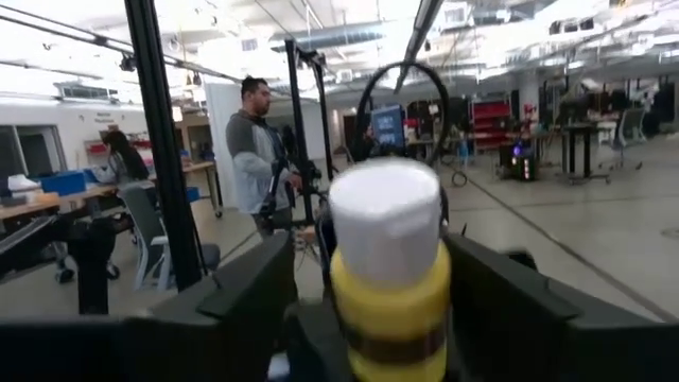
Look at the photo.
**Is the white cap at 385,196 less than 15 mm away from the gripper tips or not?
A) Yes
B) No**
B

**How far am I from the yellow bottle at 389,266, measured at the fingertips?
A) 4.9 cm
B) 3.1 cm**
B

